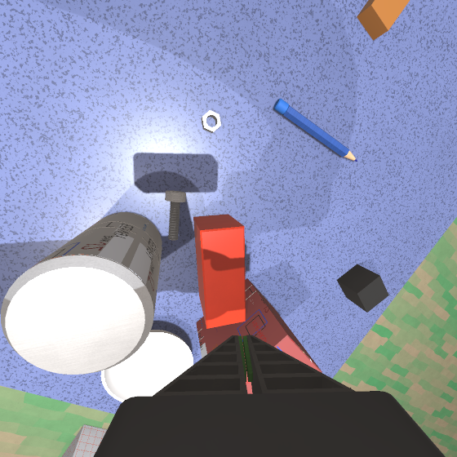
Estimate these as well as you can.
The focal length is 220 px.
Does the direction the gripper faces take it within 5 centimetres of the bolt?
No.
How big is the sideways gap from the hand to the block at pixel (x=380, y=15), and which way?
Should be 13.6 centimetres right.
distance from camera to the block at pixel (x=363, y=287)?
26.5 centimetres from the camera.
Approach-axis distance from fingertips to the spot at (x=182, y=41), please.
Approximately 9.1 centimetres.
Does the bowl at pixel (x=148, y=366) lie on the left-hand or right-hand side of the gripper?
Left, I think.
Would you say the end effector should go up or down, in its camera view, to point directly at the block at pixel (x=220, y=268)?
The answer is up.
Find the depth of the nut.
Maybe 20.6 centimetres.
